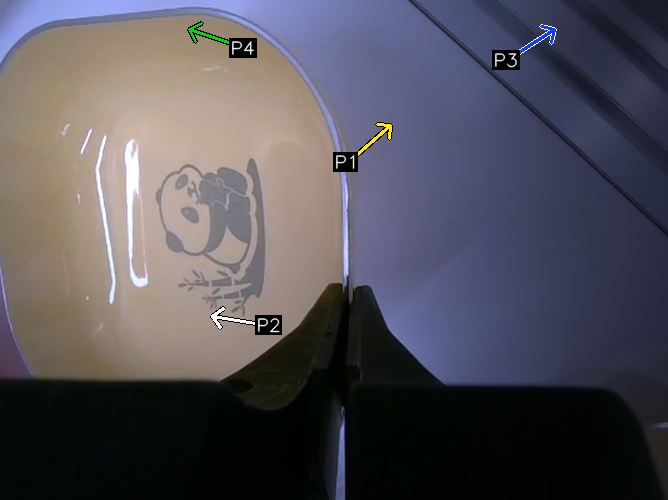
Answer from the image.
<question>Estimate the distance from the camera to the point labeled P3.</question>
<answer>237 millimeters</answer>
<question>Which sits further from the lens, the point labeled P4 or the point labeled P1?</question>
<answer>The point labeled P1</answer>
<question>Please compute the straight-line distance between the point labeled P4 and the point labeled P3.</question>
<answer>178 millimeters</answer>
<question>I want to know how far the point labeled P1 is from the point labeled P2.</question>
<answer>128 millimeters</answer>
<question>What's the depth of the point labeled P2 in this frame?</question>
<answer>209 millimeters</answer>
